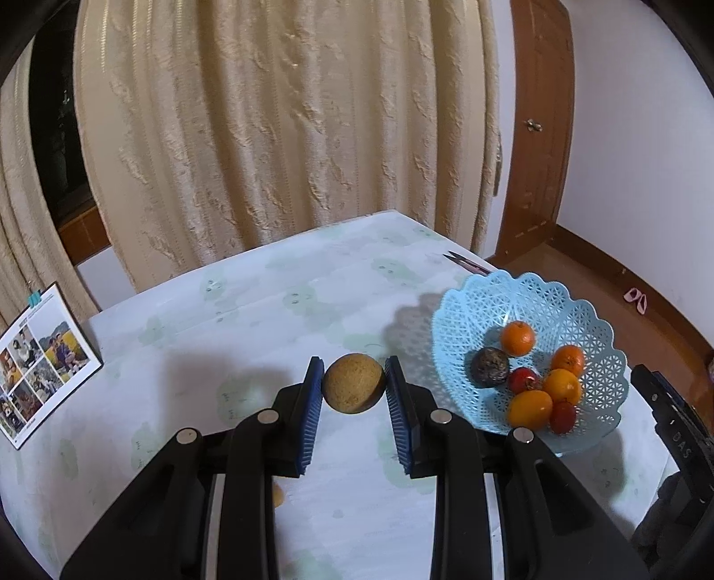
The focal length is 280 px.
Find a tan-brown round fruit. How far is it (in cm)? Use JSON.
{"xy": [353, 383], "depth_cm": 10.3}
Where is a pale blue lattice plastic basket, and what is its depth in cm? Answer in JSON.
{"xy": [472, 315], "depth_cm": 27.7}
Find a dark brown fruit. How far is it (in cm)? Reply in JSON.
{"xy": [489, 365], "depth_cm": 22.3}
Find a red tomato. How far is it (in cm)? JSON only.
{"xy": [521, 379], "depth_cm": 20.5}
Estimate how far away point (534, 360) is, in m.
0.244
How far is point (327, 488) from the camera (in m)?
0.174
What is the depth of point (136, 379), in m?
0.252
